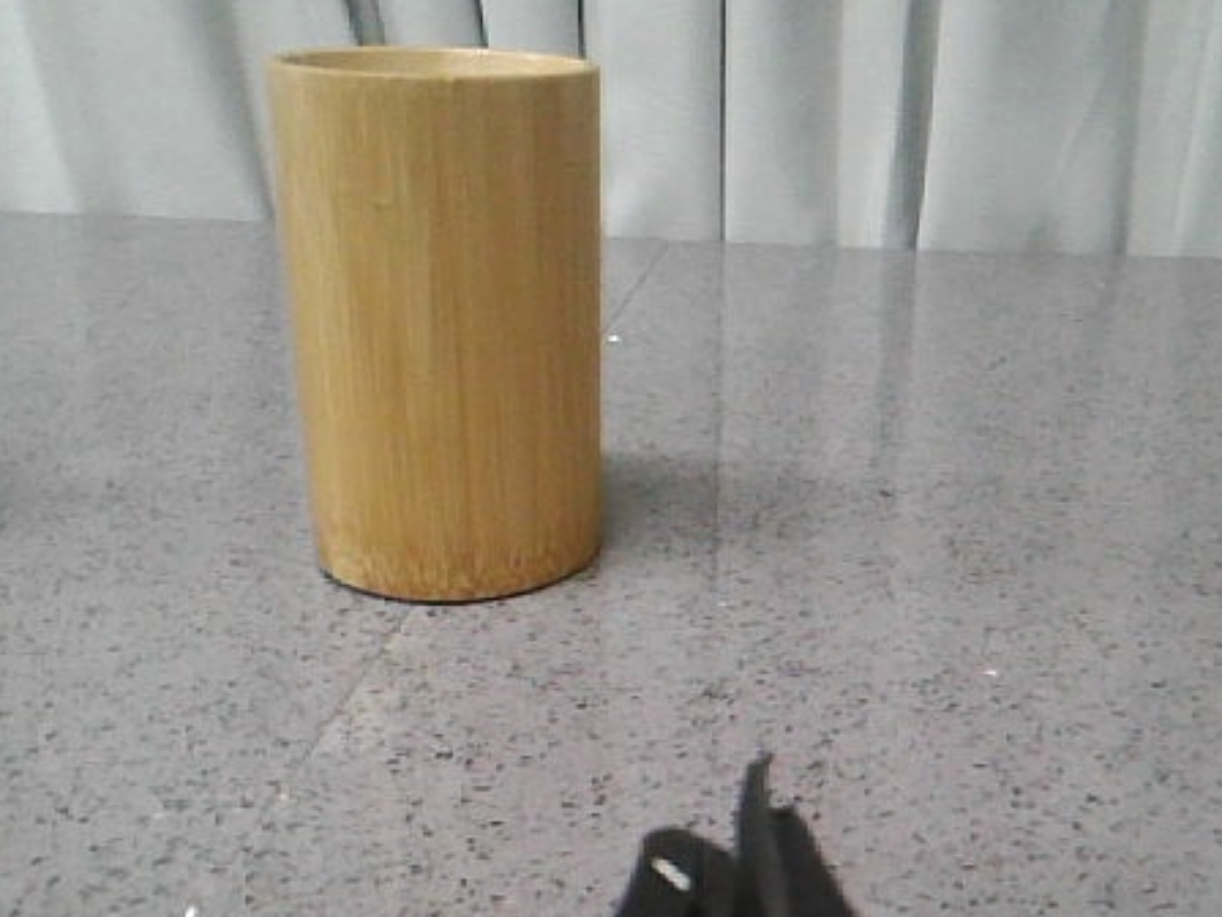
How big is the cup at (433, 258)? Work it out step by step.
True span ≈ 14.9 cm
Edges: (433, 50), (433, 599)
Apparent span = 599 - 50 = 549 px
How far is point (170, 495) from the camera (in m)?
0.419
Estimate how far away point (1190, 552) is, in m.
0.385
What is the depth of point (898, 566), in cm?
37.6
